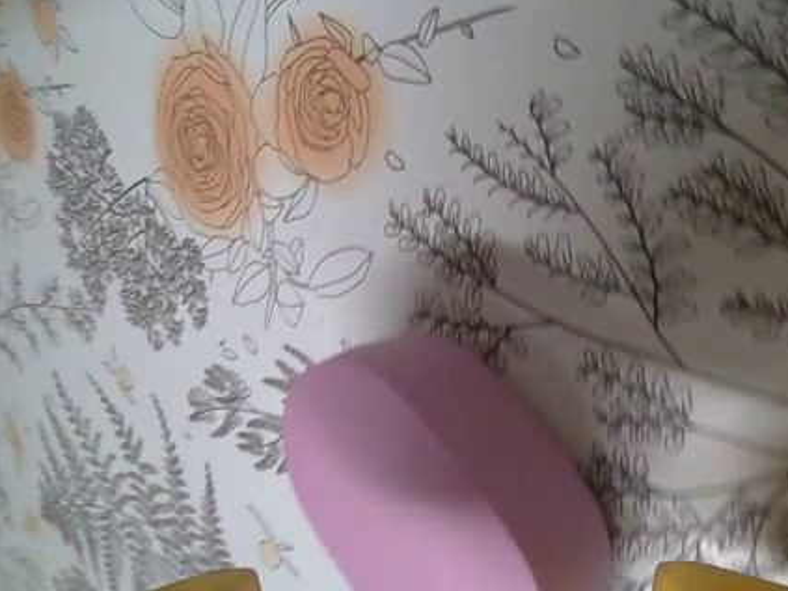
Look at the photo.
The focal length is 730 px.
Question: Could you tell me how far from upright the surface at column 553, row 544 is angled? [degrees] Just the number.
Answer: 5

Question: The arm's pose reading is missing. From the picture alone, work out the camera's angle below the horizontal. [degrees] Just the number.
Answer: 43

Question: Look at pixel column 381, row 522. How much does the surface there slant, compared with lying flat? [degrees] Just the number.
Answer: 3

